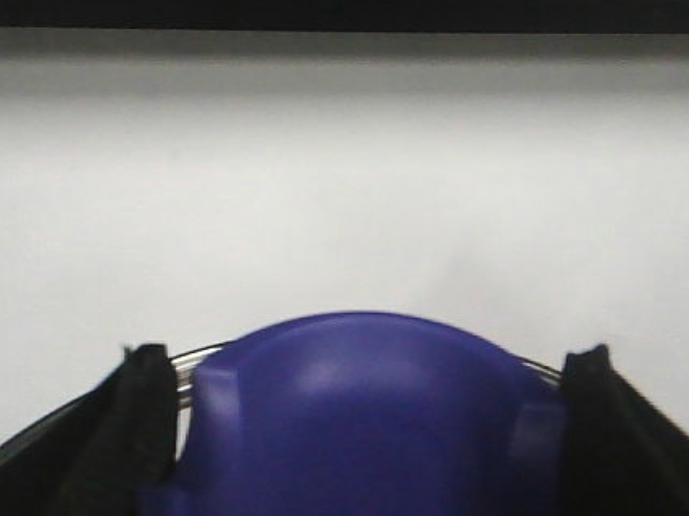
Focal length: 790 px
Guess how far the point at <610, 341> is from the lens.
~0.502 m
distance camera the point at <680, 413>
~0.541 m
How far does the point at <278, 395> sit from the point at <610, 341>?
~0.424 m
